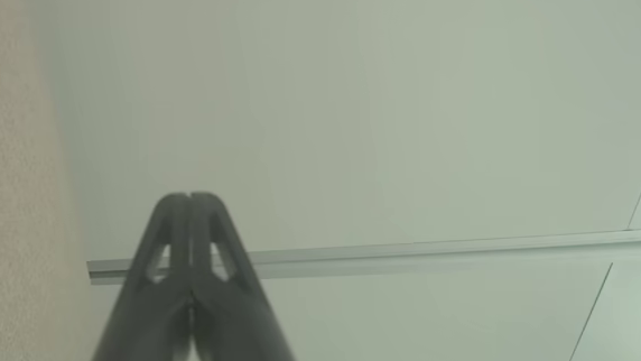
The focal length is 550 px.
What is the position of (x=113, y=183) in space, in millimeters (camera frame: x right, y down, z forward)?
(-322, 6, 818)

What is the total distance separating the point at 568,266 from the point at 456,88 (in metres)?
0.378

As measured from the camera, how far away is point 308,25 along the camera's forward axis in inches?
29.05

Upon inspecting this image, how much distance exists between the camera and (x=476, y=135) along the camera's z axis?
2.735 feet

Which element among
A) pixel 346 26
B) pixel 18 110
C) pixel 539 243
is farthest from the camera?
pixel 539 243

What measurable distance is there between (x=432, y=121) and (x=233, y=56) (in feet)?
0.958

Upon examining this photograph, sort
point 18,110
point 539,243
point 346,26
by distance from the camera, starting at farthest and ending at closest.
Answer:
point 539,243 > point 346,26 > point 18,110

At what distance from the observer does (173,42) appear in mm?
718

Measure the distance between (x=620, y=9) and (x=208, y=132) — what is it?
56.0 cm

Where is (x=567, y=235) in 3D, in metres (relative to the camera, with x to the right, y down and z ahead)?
(0.378, 0.087, 0.951)

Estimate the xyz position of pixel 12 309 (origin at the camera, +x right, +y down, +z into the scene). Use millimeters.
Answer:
(-197, 85, 323)

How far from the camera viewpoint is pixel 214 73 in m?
0.742

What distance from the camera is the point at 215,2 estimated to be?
27.78 inches

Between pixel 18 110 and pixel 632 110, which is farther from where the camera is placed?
pixel 632 110

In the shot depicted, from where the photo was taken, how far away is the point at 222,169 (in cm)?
83.6

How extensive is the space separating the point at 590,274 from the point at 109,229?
78.9cm

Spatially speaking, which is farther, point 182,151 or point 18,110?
point 182,151

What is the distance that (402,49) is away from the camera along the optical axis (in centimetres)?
77.2

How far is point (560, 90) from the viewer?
82.9 centimetres

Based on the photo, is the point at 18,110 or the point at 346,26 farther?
the point at 346,26

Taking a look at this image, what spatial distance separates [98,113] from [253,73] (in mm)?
236

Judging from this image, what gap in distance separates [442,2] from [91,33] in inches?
18.31

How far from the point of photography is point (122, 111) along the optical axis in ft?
2.490
